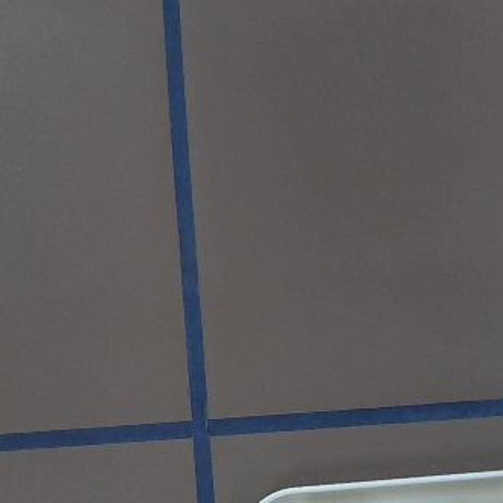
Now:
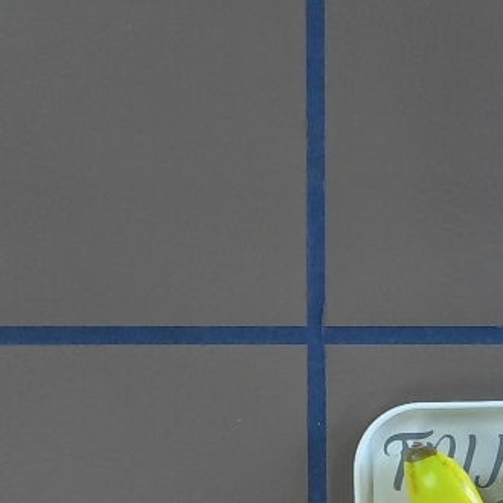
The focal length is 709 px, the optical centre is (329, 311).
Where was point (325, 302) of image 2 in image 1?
[207, 397]
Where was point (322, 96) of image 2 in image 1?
[191, 210]
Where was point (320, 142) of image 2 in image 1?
[192, 252]
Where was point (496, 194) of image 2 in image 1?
[359, 284]
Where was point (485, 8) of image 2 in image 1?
[335, 114]
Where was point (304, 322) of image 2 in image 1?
[188, 417]
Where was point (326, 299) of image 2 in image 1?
[207, 395]
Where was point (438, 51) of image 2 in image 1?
[294, 158]
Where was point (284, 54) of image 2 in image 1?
[154, 176]
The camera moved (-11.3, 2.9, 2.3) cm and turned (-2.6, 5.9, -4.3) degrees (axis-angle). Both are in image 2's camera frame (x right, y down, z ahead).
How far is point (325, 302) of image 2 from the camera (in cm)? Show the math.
Match in image 1: (207, 397)
Lens distortion: small
Without the rotation = (207, 397) rotated by (2.6, -5.9, 4.3) degrees = (126, 354)
Parallax in x = 126 − 325 = -199 px
Pixels from centre = 126 − 329 = -203 px
Depth = (focal length × move right − pixels from centre × move ahead) ÷ parallax = (709 × (-11.3) − (-203) × 2.3) ÷ (-199) = (-8011.7 − (-466.9)) ÷ (-199) = -7544.8 ÷ (-199) = 37.9 cm
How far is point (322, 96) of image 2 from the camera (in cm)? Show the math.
Match in image 1: (191, 210)
Lens distortion: small
Without the rotation = (191, 210) rotated by (2.6, -5.9, 4.3) degrees = (122, 161)
Parallax in x = 122 − 322 = -200 px
Pixels from centre = 122 − 329 = -207 px
Depth = (focal length × move right − pixels from centre × move ahead) ÷ parallax = (709 × (-11.3) − (-207) × 2.3) ÷ (-200) = (-8011.7 − (-476.1)) ÷ (-200) = -7535.6 ÷ (-200) = 37.7 cm
